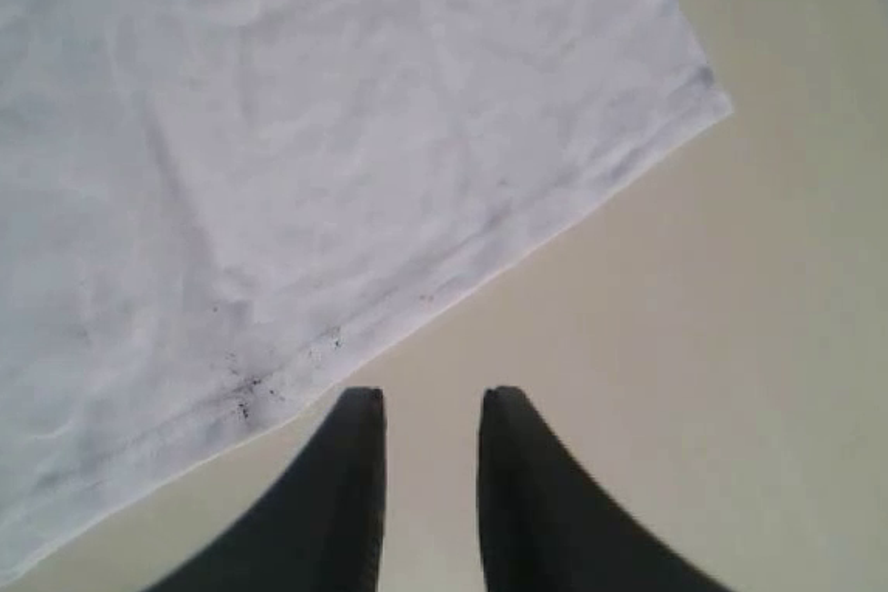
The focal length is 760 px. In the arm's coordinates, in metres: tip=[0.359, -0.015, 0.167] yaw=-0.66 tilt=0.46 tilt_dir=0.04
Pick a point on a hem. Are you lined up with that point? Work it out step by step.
Hem: pixel (450, 279)
Going straight down, the gripper lands at: (252, 284)
Offset right in the picture ≈ 0.083 m
Offset up in the picture ≈ -0.001 m
Picture right, in the arm's axes = (cos(yaw), sin(yaw)) = (cos(-0.66), sin(-0.66)) = (0.790, -0.613)
Picture up, in the arm's axes = (-sin(yaw), cos(yaw)) = (0.613, 0.790)
Move = offset right × picture right + offset up × picture up = 0.083 × (0.790, -0.613) + (-0.001) × (0.613, 0.790) = (0.065, -0.052) m
Target = tip + move = (0.359, -0.015) + (0.065, -0.052) = (0.424, -0.067) m
Distance to move = √(0.065² + (-0.052)²) = 0.083 m
Lined up (within 0.02 m)? 0.083 ≥ 0.02, so no
